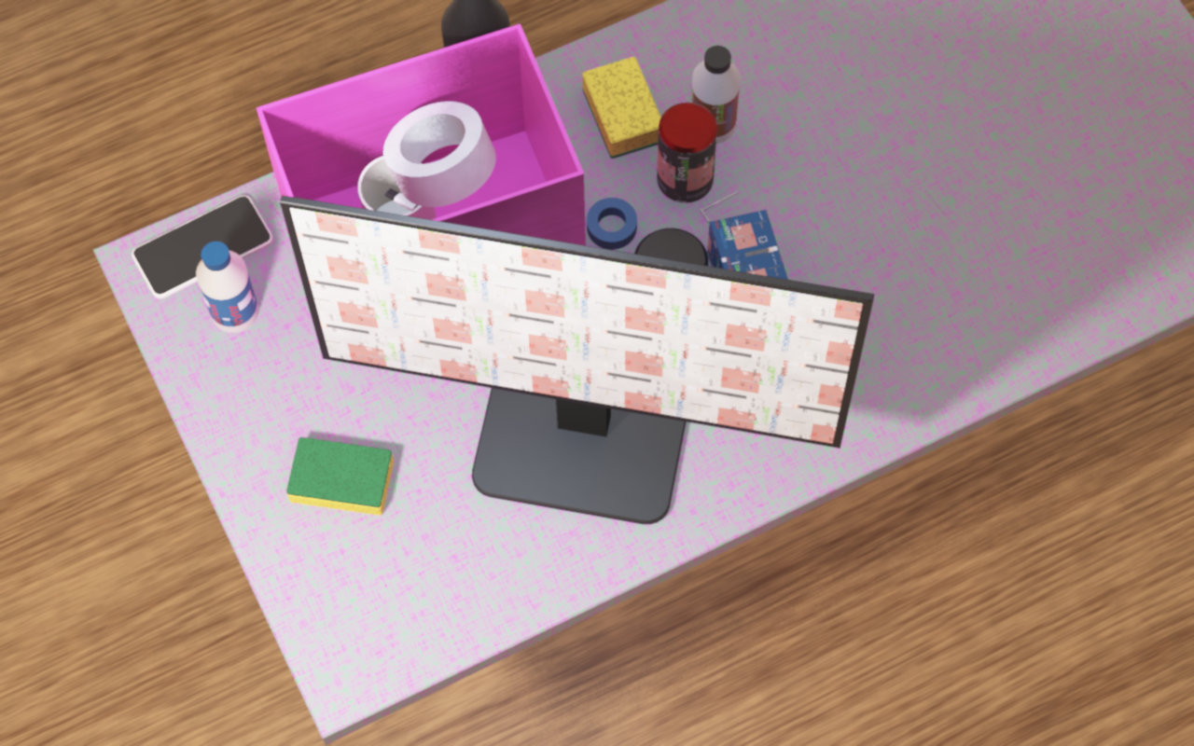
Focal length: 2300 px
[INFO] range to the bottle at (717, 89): 2.59 metres.
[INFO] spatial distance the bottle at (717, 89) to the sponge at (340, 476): 0.61 metres.
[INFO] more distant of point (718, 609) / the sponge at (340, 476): Point (718, 609).
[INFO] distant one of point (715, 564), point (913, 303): Point (715, 564).
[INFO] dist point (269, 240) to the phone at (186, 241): 0.10 metres.
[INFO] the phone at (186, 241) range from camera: 2.63 metres.
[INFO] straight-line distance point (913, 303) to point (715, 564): 0.83 metres.
